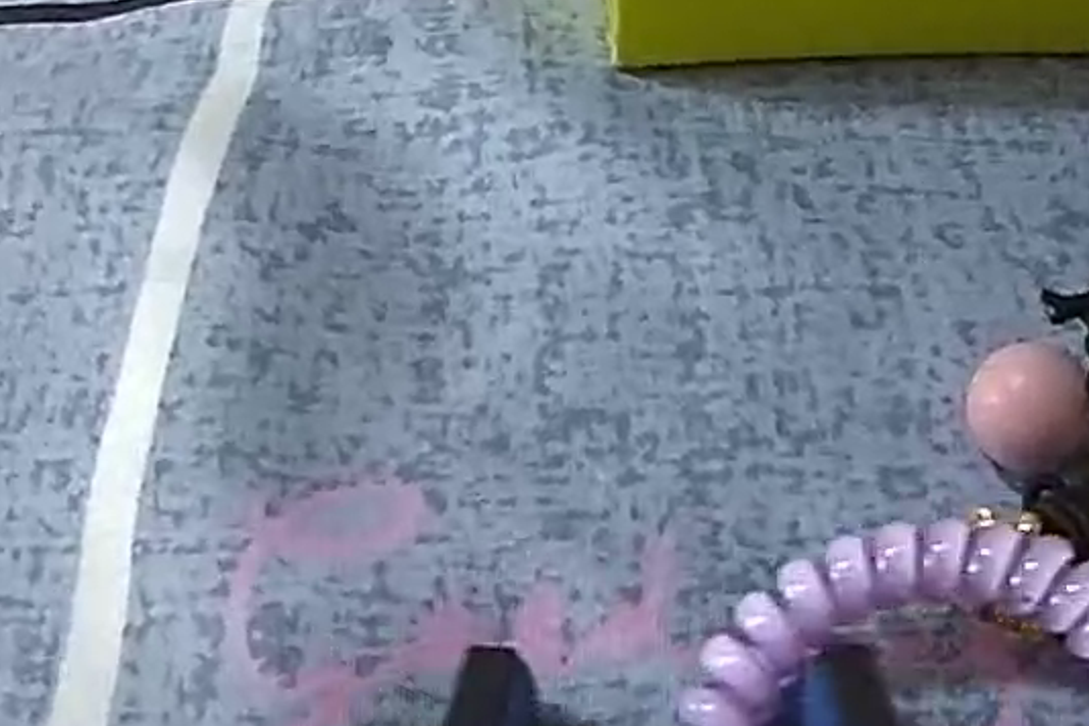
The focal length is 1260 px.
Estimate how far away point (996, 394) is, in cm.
14.1
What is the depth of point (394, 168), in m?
0.178
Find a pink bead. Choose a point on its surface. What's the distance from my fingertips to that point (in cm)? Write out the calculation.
Where the fingertips would meet: pixel (657, 689), depth ≈ 13.1 cm
Pink bead: pixel (1024, 400), depth ≈ 13.9 cm
Ahead = object depth − fingertip depth = 13.9 − 13.1 = 0.8 cm
Right of the fingertips ≈ 4.2 cm
Down from the fingertips ≈ -3.0 cm
Straight-line distance = √(ahead² + right² + down²) = √(0.8² + 4.2² + (-3.0)²) = 5.2 cm
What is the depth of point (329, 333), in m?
0.156
